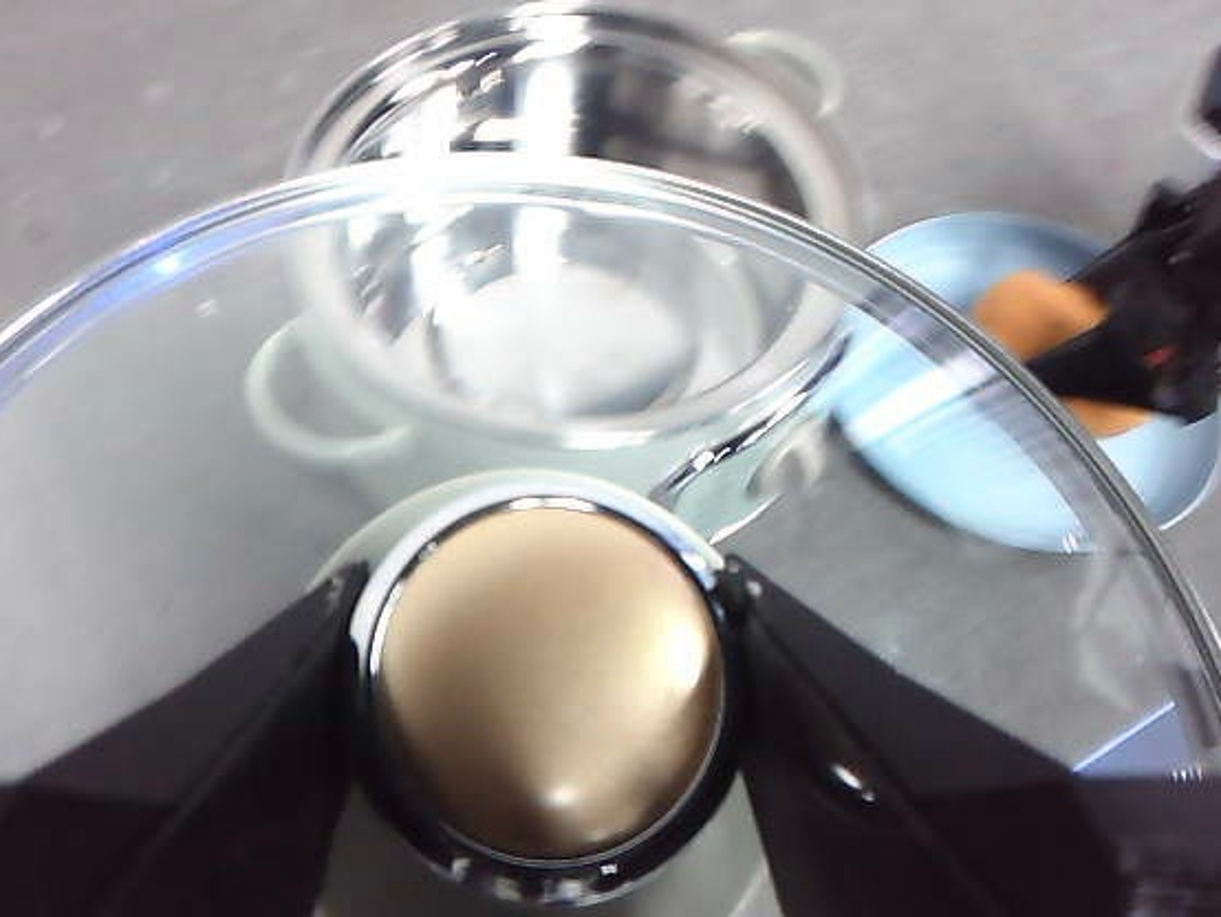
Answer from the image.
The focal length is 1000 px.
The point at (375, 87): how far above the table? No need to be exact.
approximately 14 centimetres
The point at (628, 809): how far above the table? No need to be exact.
approximately 34 centimetres
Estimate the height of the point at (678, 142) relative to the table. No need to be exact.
approximately 9 centimetres
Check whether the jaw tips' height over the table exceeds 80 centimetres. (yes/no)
no
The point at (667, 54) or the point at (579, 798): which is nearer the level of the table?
the point at (667, 54)
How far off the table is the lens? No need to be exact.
approximately 45 centimetres
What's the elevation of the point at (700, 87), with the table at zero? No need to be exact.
approximately 12 centimetres
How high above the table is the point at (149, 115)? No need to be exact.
approximately 0 centimetres
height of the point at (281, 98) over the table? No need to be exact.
approximately 0 centimetres
